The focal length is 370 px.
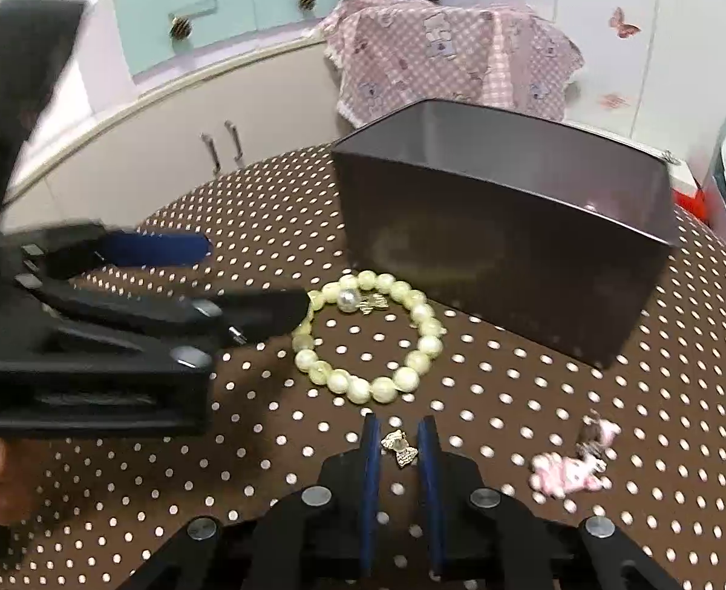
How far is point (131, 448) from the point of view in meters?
0.13

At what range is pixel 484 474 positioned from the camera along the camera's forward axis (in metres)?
0.11

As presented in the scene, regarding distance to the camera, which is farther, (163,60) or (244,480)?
(163,60)

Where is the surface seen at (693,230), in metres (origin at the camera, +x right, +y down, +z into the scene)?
(0.241, -0.057, 0.194)

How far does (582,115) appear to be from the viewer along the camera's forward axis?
122.4cm

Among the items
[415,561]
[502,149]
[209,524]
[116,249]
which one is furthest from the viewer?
[502,149]

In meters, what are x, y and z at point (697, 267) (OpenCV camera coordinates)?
(0.213, -0.025, 0.168)

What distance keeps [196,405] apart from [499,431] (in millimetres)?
102

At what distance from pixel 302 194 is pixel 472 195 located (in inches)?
6.49

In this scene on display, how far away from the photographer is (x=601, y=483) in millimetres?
100

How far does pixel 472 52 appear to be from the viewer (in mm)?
736

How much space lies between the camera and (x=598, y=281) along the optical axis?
112 millimetres

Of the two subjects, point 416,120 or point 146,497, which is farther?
point 416,120

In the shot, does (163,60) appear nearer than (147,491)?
No

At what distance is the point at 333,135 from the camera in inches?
41.24

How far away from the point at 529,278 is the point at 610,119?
61.46 inches

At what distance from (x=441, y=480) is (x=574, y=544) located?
3.7 cm

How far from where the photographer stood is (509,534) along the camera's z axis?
0.06 metres

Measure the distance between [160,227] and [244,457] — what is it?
0.22 meters

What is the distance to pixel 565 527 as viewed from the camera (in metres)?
0.06

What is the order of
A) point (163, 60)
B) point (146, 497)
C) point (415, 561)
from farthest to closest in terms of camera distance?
point (163, 60) → point (146, 497) → point (415, 561)

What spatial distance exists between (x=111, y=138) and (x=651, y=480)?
2.674 feet

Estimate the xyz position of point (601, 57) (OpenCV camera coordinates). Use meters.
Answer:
(0.882, -0.968, 1.015)
